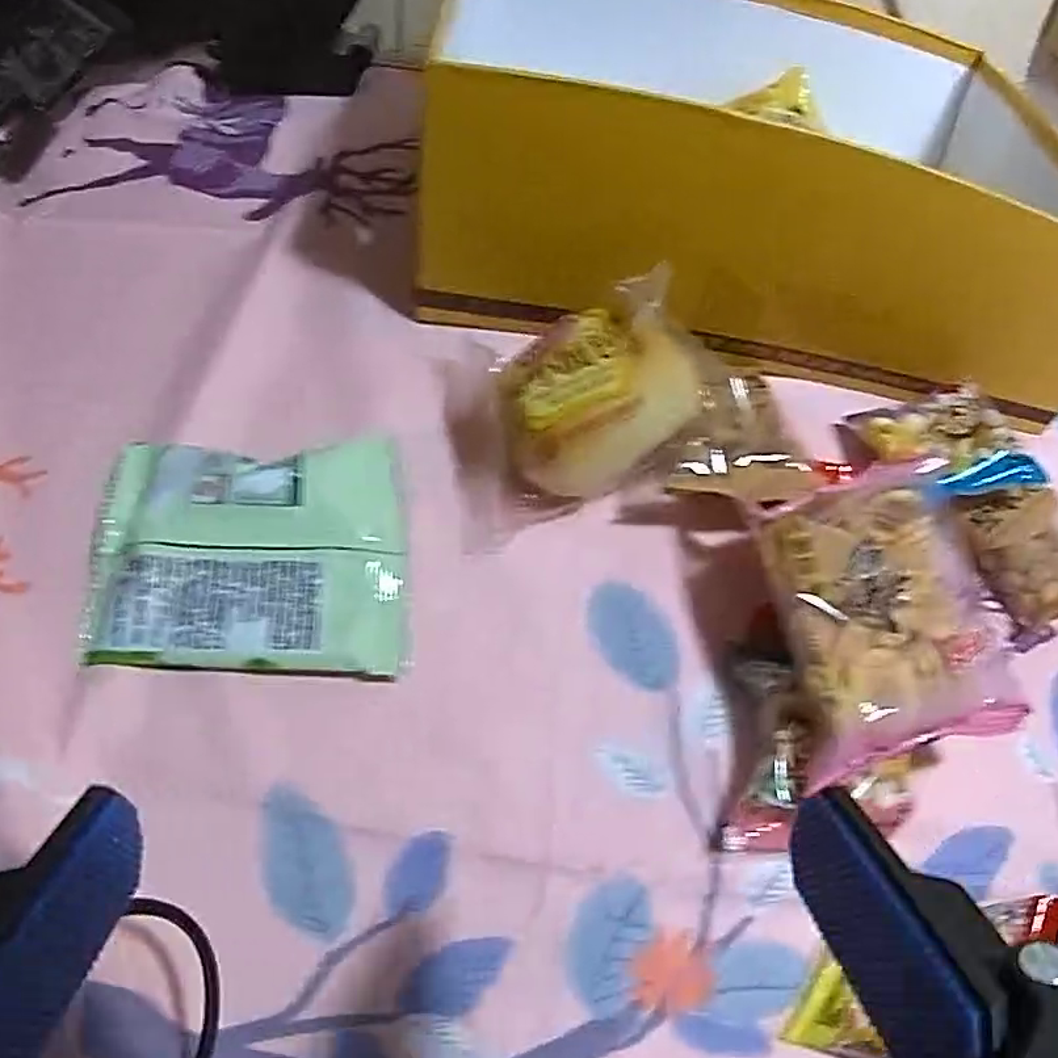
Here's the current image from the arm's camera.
The vector from the green flat pack located at (247, 555) to the pink-edged bag located at (870, 621) has a length of 0.195 metres.
The vector from the yellow box located at (739, 240) to the bun-like pack located at (595, 411) has a length of 0.096 metres.
In reality, the green flat pack located at (247, 555) is 0.070 metres wide.
